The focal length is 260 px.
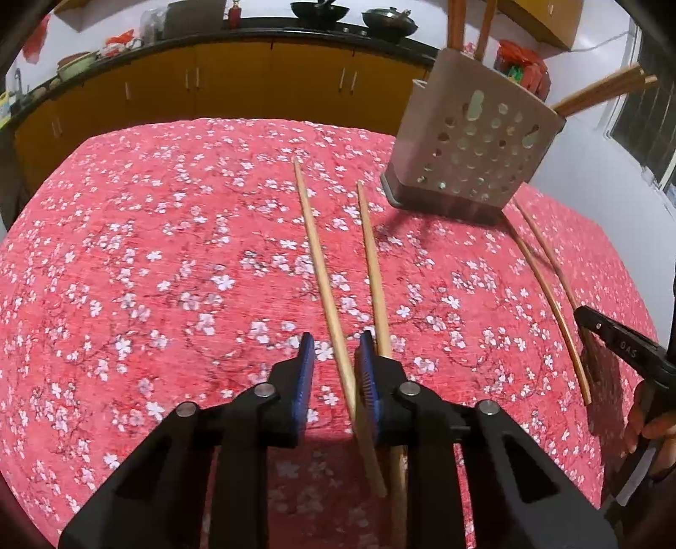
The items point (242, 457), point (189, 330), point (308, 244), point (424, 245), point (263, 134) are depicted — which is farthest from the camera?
point (263, 134)

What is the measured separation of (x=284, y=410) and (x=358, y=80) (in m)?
1.367

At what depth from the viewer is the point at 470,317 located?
0.529ft

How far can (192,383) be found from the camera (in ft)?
0.343

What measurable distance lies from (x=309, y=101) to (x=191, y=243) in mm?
1246

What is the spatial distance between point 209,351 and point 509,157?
26.3cm

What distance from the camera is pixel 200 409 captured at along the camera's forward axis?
64 millimetres

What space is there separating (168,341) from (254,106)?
1.319 metres

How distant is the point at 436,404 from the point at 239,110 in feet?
4.612

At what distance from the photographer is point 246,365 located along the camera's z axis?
4.61 inches

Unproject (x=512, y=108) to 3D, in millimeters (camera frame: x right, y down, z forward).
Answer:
(133, -126, 133)

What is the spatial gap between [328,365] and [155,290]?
110 mm

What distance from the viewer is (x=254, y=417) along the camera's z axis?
0.205ft

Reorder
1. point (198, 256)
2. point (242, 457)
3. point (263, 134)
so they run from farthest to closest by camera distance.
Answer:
point (263, 134), point (198, 256), point (242, 457)

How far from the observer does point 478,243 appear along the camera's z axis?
8.49 inches

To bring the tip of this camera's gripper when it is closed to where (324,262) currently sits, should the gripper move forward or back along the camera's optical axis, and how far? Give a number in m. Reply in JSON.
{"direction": "forward", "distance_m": 0.036}

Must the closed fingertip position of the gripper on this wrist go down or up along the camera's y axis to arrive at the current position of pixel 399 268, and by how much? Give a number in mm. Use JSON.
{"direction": "up", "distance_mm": 38}

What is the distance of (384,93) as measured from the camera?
3.531 ft

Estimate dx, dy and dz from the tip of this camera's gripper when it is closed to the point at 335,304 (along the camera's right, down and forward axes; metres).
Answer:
(0.000, -0.018, 0.018)

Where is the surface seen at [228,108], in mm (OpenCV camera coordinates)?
(-541, -830, 1030)

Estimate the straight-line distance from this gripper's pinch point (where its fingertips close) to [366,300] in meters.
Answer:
0.036

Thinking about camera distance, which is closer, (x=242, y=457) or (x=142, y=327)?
(x=242, y=457)

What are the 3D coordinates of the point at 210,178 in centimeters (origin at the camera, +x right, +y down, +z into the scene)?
(-11.1, -8.4, 20.0)

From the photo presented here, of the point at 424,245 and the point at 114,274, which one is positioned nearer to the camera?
the point at 114,274

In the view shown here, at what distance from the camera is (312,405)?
0.368 feet

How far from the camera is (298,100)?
107.0 centimetres
